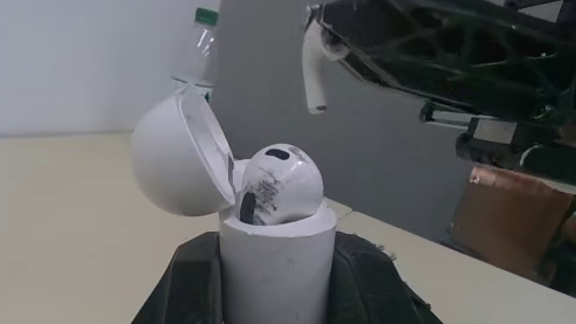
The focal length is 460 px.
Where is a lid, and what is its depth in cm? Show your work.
Location: (182, 158)
Opposite edges: (156, 105), (205, 213)
Size in the image = sqrt((205 - 156)**2 + (213 - 105)**2) = 119 px
Actual size ~ 2.0 cm
Depth = focal length * actual size / size in the image = 460 * 2.0 / 119 = 7.7 cm
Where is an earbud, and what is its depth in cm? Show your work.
Location: (283, 185)
Opposite edges: (242, 184), (322, 184)
Size in the image = 322 - 242 = 80 px
Actual size ~ 1.3 cm
Depth = focal length * actual size / size in the image = 460 * 1.3 / 80 = 7.5 cm
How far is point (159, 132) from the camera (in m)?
0.075
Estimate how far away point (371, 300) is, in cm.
6.8
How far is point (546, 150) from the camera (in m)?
0.126
